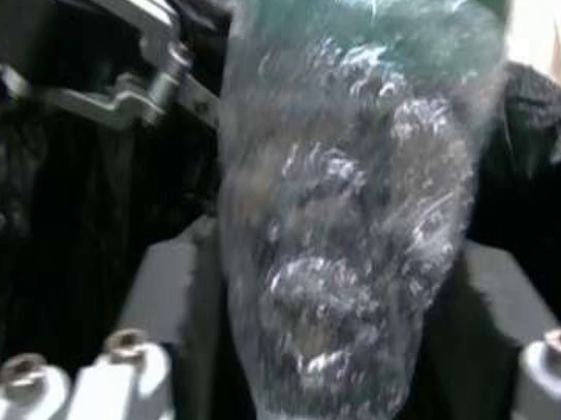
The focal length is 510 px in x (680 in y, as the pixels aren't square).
* **viewer distance to the spot at pixel (x=184, y=79) (centimetres):** 19.8
* **viewer distance to the spot at pixel (x=137, y=49) (centimetres):** 18.5
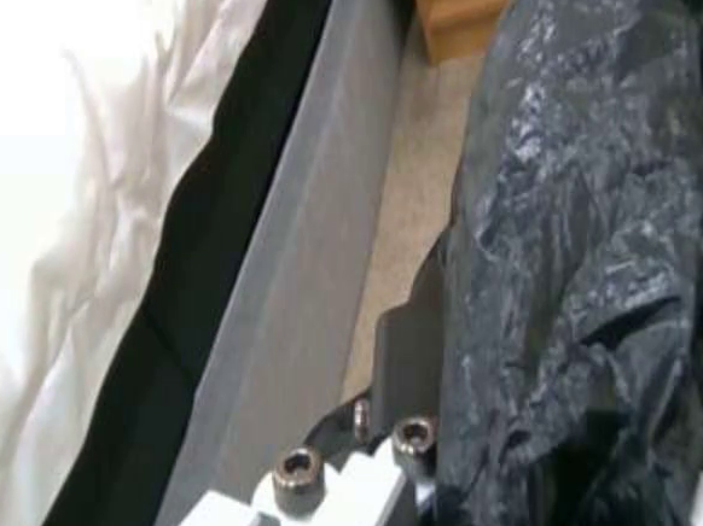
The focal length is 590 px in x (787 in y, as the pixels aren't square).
* **viewer distance to the spot at pixel (x=24, y=259) (centimetres):** 32.3
* **viewer distance to the spot at pixel (x=518, y=399) (centimetres):** 7.9
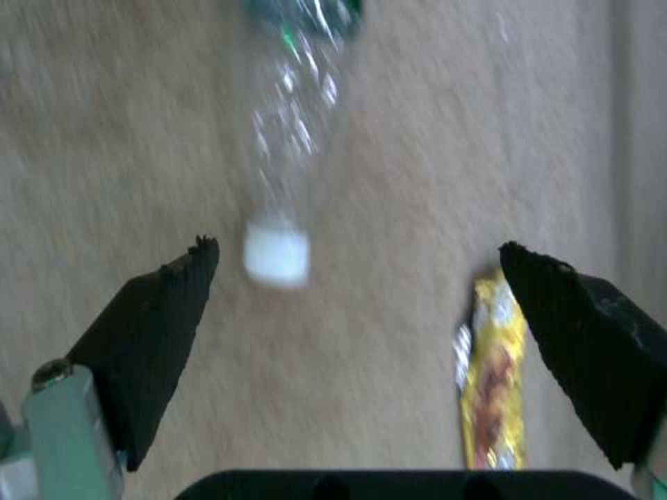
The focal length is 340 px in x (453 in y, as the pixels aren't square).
* **viewer distance to the spot at pixel (x=139, y=406) (centimetres):** 7.2
* **viewer distance to the spot at pixel (x=429, y=201) (centimetres):** 24.2
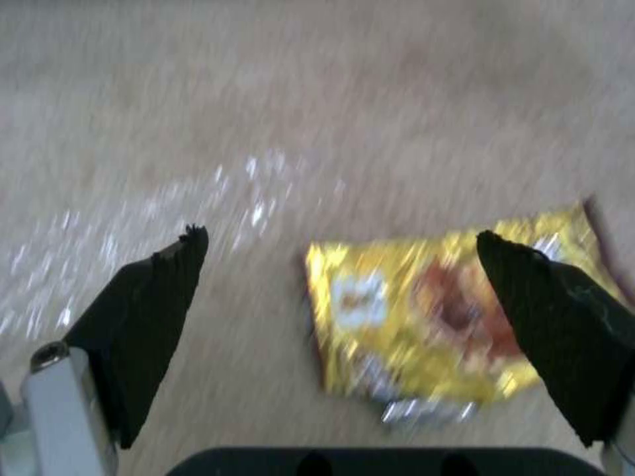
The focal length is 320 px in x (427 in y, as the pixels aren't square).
* **viewer distance to the spot at pixel (x=543, y=201) (centimetres):** 24.5
* **viewer distance to the spot at pixel (x=147, y=157) (centimetres):** 19.1
